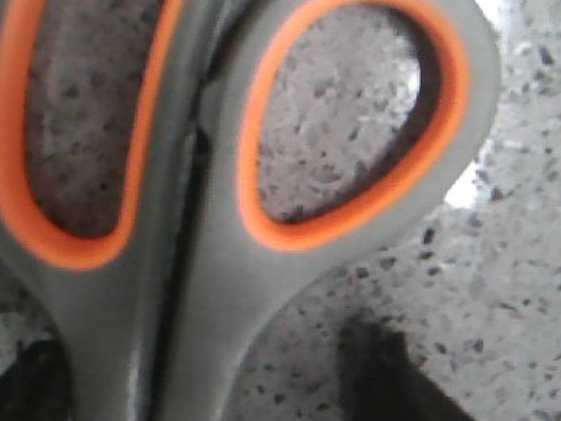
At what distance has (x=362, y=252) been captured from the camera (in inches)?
4.57

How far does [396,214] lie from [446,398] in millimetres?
29

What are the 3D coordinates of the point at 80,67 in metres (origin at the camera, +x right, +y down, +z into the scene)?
(-0.034, -0.024, 0.117)

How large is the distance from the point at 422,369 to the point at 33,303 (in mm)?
70

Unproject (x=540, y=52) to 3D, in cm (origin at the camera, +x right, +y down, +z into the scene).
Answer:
(4.1, -2.5, 11.9)

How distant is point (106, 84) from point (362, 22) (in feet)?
0.143

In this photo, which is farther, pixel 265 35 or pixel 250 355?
pixel 250 355

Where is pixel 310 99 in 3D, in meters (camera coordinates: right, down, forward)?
(0.005, -0.019, 0.120)

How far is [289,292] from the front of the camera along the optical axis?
0.384 feet

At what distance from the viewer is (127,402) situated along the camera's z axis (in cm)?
12.0

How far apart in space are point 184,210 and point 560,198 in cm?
6.2

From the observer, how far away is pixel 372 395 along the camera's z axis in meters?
0.112

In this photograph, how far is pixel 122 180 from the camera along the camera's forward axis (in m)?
0.122

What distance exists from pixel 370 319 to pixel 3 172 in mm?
67

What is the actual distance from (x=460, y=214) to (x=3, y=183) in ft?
0.248

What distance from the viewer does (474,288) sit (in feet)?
0.415

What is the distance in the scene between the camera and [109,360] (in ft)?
0.387

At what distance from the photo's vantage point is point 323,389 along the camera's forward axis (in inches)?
5.13

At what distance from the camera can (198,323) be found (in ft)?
0.384
